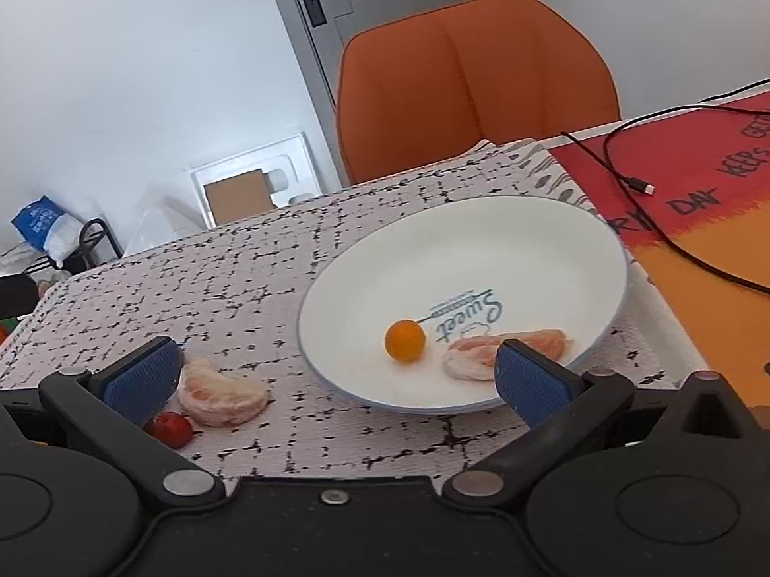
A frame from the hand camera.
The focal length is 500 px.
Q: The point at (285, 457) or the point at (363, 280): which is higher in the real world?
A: the point at (363, 280)
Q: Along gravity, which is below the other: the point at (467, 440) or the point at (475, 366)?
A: the point at (467, 440)
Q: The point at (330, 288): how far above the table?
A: approximately 3.3 cm
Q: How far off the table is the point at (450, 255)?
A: approximately 1.6 cm
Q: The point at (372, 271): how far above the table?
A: approximately 2.4 cm
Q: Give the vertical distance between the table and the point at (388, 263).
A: approximately 2.3 cm
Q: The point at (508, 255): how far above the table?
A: approximately 1.5 cm
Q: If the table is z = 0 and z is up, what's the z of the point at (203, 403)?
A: approximately 1.7 cm
